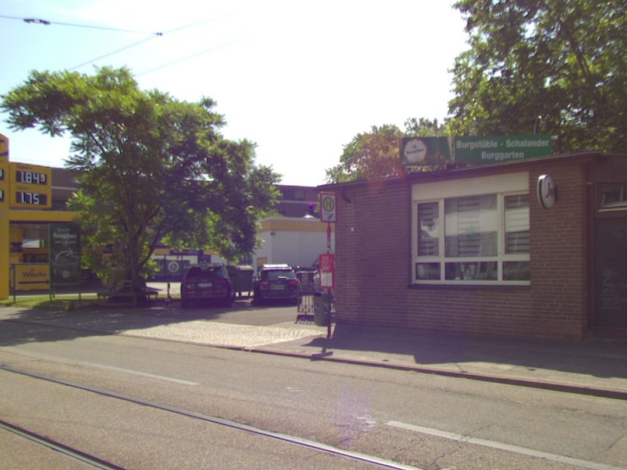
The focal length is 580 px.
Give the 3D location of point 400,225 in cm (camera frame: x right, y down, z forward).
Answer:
(198, -20, 1332)

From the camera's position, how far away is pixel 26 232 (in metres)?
45.9

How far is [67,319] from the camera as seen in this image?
1897 cm

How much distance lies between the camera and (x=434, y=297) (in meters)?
12.7

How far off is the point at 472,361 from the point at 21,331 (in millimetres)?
12141

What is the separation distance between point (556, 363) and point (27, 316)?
18123mm

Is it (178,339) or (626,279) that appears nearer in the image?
(626,279)

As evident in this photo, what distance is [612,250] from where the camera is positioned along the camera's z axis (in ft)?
35.5

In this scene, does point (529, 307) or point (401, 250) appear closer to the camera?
point (529, 307)

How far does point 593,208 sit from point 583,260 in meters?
1.01

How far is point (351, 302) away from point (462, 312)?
288 cm

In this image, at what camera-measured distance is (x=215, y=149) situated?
860 inches

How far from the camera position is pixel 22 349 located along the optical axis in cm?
1150

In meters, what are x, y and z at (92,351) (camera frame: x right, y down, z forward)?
(-4.31, 2.21, 11.14)

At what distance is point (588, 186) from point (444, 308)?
12.0 feet

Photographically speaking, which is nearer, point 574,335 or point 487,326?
point 574,335

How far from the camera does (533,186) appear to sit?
37.4 ft

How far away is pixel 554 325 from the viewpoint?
1106cm

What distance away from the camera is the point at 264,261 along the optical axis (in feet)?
125

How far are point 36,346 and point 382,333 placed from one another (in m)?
7.47

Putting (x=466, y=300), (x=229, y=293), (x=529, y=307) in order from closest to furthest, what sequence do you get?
1. (x=529, y=307)
2. (x=466, y=300)
3. (x=229, y=293)

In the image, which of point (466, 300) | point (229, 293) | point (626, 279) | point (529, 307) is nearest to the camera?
point (626, 279)

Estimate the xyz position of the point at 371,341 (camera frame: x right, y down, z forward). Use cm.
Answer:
(119, 214, 1188)
